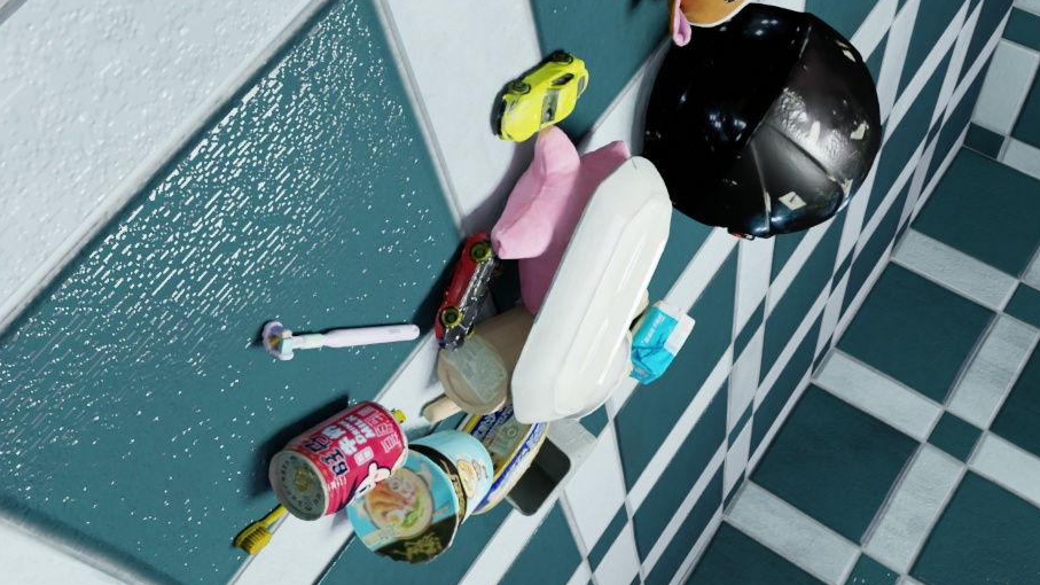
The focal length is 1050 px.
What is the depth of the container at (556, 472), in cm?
118.9
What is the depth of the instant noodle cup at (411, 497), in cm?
97.3
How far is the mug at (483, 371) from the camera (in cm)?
99.8
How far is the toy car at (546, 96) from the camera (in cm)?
85.9
